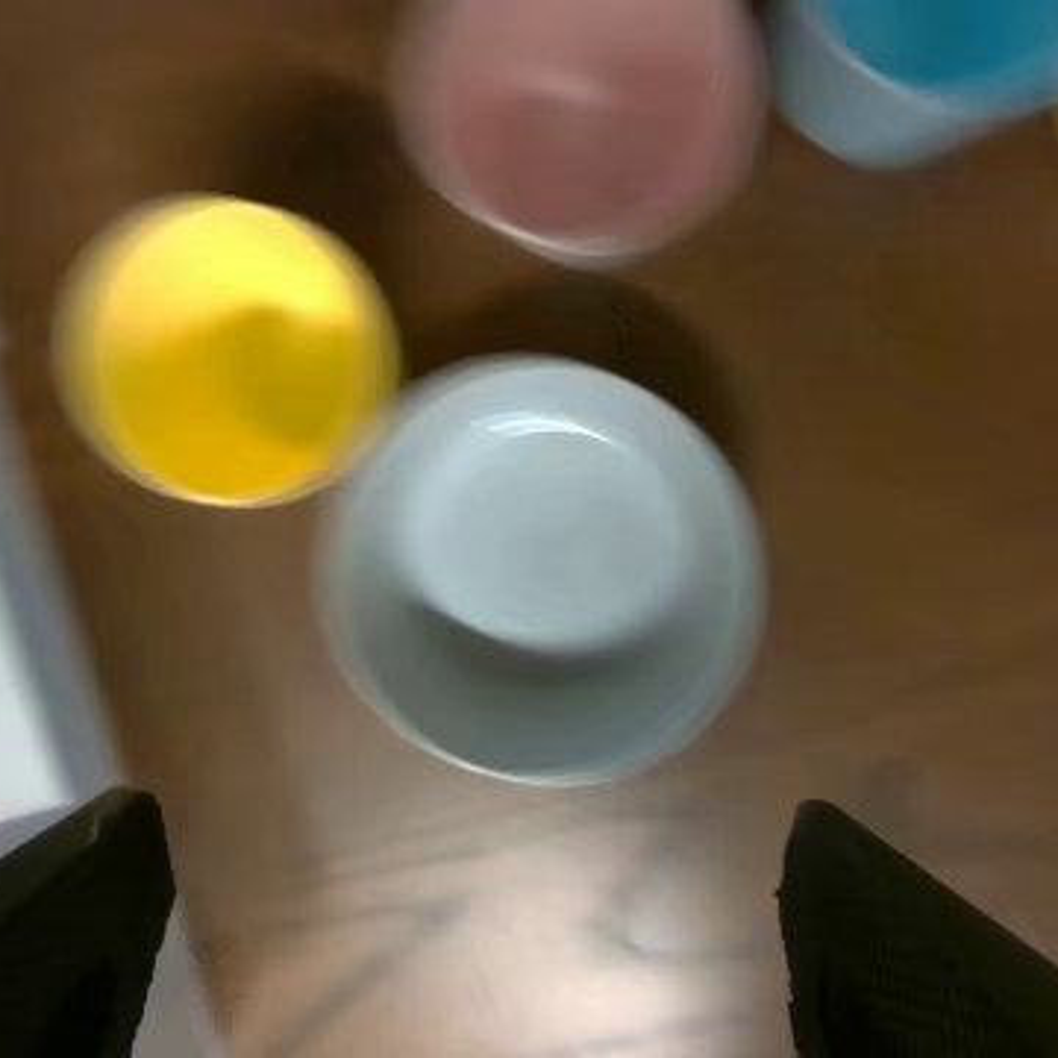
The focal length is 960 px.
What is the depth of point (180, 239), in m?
0.24
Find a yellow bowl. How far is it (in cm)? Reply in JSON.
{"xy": [224, 339], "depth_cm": 26.0}
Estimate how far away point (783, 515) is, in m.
0.30
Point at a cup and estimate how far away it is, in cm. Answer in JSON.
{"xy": [859, 83], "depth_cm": 21.8}
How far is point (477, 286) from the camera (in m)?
0.31
